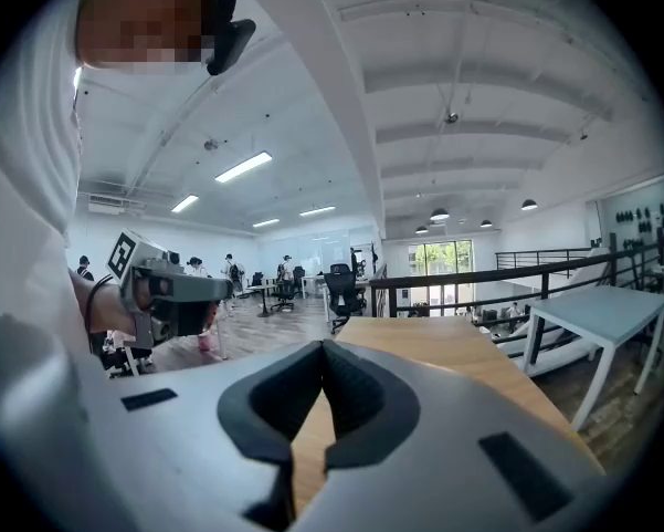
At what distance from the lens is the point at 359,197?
574.8 centimetres

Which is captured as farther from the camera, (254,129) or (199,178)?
(199,178)

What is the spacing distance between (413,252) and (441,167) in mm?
4096

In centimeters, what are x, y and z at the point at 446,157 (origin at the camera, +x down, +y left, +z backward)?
(-281.5, -307.1, -345.5)

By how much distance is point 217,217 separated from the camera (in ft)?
16.40

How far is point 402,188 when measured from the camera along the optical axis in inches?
203.37

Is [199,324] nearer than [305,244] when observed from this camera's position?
Yes

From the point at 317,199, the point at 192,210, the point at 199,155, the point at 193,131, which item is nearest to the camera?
the point at 193,131

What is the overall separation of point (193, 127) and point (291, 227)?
4550mm

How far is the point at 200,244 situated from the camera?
15.827ft

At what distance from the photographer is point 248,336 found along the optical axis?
2.63 m

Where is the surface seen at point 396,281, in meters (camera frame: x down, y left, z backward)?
(0.121, -0.494, -1.247)

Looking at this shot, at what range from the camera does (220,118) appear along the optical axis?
1.81 meters

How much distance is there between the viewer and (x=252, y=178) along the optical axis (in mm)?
3919

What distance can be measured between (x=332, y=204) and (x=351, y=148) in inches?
189.75

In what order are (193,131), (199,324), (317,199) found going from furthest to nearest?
(317,199)
(193,131)
(199,324)

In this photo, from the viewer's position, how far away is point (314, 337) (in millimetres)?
2627

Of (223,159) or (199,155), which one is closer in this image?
(199,155)

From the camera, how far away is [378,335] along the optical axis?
891 millimetres

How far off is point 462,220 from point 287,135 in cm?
691.2

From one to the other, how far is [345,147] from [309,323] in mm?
3862

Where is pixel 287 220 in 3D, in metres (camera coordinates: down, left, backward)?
(-1.761, 1.710, -6.195)

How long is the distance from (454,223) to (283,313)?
708.0cm
